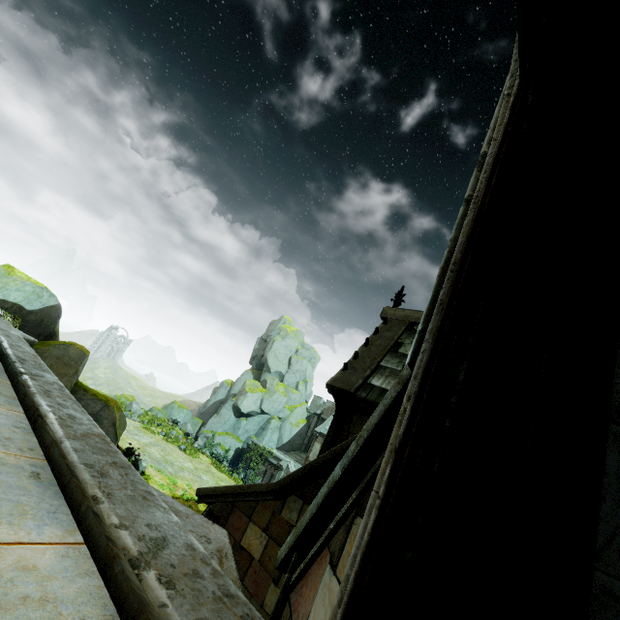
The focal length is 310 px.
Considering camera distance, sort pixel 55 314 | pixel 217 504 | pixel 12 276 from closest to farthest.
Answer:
pixel 217 504, pixel 12 276, pixel 55 314

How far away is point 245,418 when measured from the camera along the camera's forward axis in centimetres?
3756

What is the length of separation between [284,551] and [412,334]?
6989 millimetres

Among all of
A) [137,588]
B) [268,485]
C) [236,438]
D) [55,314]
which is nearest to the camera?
[137,588]

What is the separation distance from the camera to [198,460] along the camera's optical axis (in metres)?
26.7

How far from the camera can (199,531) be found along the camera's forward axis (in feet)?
8.32

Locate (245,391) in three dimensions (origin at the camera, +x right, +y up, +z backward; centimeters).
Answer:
(-769, -977, -3700)

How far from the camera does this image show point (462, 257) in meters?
0.84

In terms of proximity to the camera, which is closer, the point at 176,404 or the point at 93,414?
the point at 93,414

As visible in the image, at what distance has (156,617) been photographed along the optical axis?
1.51 meters

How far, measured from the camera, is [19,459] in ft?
8.96

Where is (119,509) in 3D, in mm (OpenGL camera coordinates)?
(-1378, -1441, -2244)

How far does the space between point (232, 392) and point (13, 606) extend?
43013 mm

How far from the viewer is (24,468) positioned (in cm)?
263

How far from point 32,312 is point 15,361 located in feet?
35.9

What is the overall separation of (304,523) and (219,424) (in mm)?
37352

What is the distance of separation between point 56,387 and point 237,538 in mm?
4401

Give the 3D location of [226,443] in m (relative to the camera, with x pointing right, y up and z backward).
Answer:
(-9.51, -15.12, -35.19)

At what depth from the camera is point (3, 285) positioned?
12.7 meters

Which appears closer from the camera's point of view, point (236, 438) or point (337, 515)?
point (337, 515)

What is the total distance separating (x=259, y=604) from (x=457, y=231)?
22.2 feet

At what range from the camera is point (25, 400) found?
12.5ft
